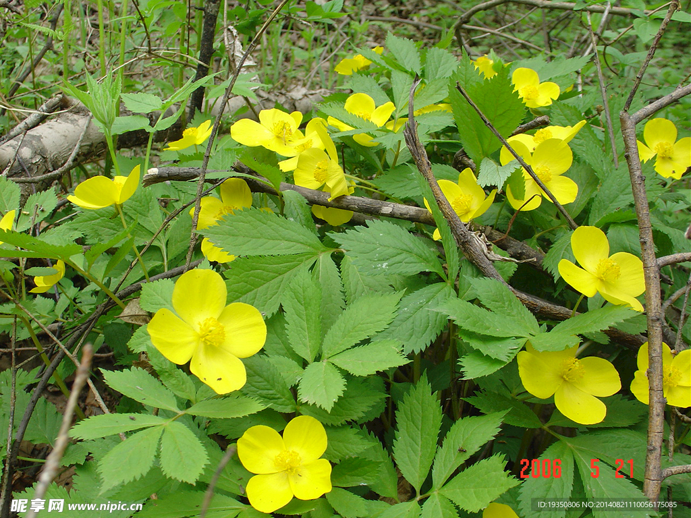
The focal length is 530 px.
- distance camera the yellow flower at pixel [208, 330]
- 0.188 metres
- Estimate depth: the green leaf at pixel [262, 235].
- 0.220 metres
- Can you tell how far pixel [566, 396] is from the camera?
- 0.197 metres
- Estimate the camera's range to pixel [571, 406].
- 0.197 metres
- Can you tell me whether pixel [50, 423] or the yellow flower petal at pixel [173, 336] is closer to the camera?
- the yellow flower petal at pixel [173, 336]
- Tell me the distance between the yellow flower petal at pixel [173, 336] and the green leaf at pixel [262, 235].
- 0.059 metres
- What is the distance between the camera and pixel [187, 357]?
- 0.183 metres
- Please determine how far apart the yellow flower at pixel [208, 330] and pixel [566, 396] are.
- 0.135 metres
